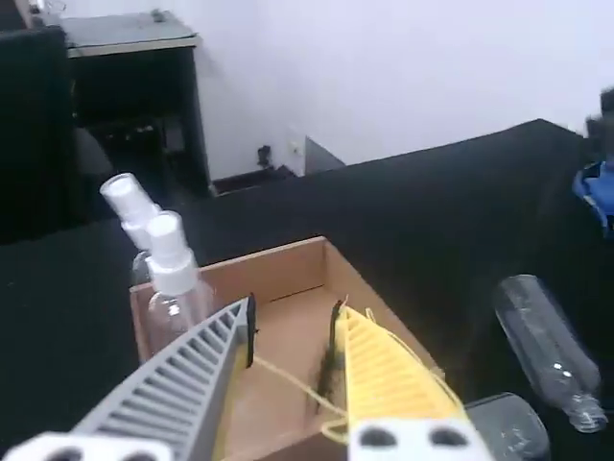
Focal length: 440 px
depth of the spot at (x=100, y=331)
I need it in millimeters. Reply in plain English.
The spot at (x=100, y=331) lies at roughly 347 mm from the camera.

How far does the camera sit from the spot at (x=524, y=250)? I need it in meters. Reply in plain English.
In this image, the depth of the spot at (x=524, y=250) is roughly 0.42 m.

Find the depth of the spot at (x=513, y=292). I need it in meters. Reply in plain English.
Along the camera's viewing axis, the spot at (x=513, y=292) is 0.34 m out.

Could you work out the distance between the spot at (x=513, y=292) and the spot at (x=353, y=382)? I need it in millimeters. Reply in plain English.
The direct distance between the spot at (x=513, y=292) and the spot at (x=353, y=382) works out to 285 mm.

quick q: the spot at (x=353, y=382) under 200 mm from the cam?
yes

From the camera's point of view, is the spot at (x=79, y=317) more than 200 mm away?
yes

